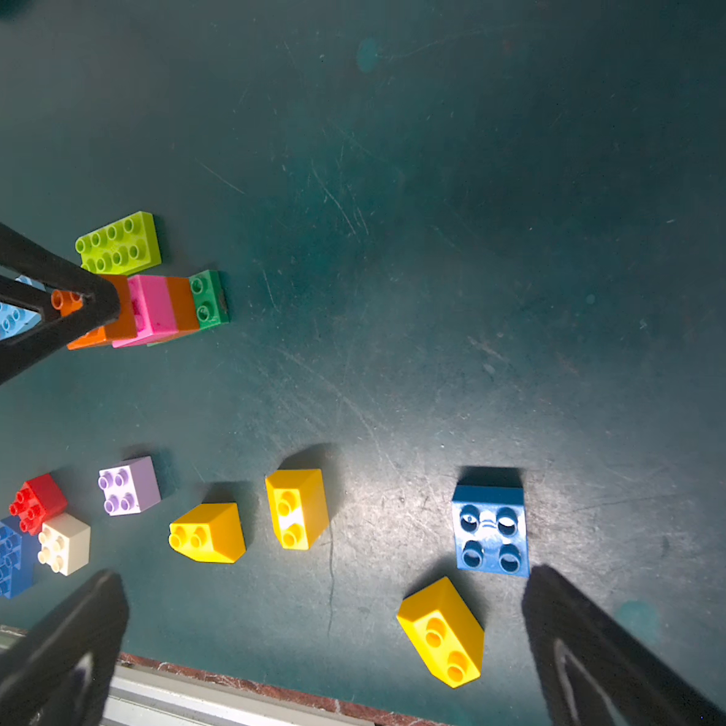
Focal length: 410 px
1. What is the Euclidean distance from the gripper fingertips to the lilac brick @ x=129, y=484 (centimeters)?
23.2 cm
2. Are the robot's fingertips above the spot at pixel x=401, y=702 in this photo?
Yes
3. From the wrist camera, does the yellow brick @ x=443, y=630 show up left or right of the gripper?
Right
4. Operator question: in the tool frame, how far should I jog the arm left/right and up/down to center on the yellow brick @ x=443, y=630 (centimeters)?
Right 6.0 cm, then down 10.5 cm
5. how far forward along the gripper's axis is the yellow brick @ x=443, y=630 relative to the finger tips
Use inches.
2.4 in
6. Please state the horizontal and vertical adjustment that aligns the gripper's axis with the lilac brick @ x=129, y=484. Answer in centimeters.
Left 13.0 cm, then down 11.0 cm
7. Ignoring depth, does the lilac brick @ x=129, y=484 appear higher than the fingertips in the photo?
Yes
